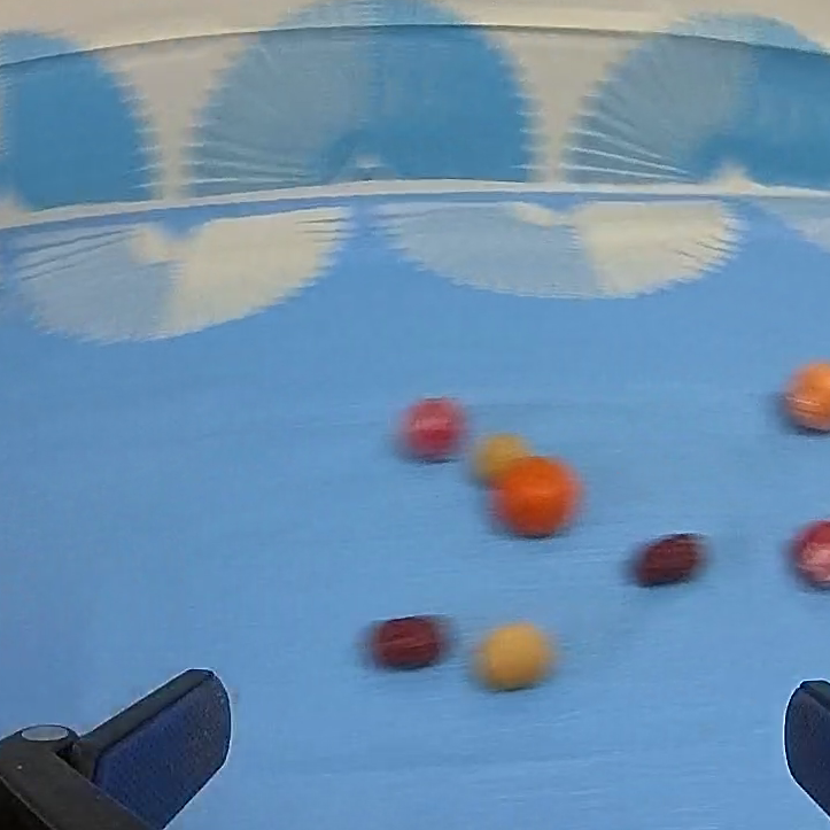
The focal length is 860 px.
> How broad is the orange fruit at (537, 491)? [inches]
1.5 inches.
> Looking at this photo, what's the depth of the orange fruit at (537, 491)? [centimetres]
38.3 centimetres.
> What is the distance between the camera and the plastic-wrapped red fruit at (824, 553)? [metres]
0.355 metres.
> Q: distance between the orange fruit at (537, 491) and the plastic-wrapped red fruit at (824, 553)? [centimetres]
13.0 centimetres.
